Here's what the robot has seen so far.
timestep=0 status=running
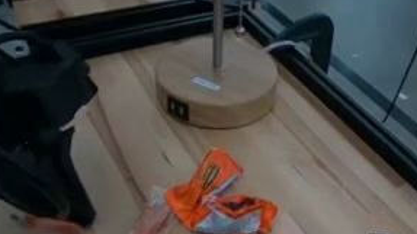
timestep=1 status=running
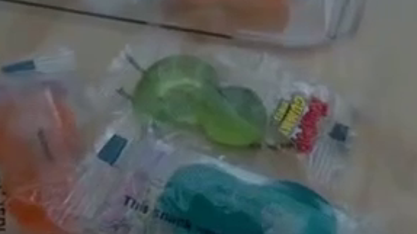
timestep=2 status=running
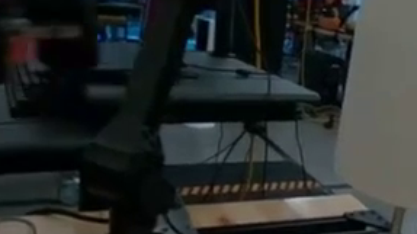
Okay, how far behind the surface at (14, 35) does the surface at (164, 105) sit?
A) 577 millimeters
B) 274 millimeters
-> B) 274 millimeters
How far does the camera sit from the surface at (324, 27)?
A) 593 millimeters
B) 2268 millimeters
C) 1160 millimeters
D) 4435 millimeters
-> D) 4435 millimeters
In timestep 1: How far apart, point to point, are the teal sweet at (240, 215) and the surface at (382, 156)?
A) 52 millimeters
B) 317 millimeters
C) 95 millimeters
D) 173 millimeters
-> A) 52 millimeters
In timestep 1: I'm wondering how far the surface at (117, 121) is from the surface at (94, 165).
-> 17 millimeters.
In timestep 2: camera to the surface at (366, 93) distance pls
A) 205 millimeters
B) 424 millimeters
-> B) 424 millimeters
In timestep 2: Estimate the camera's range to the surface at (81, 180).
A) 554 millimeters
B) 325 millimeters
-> A) 554 millimeters
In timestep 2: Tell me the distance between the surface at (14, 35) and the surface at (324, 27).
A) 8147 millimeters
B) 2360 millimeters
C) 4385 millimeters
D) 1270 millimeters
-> C) 4385 millimeters
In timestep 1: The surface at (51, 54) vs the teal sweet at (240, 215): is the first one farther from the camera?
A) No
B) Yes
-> B) Yes
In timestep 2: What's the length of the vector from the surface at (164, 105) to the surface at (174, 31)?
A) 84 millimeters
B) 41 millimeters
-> A) 84 millimeters
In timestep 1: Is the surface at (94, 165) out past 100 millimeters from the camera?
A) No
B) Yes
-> B) Yes
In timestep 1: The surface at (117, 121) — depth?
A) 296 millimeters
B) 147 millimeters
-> B) 147 millimeters
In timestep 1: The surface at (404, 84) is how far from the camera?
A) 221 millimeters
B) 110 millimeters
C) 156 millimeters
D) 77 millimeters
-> C) 156 millimeters
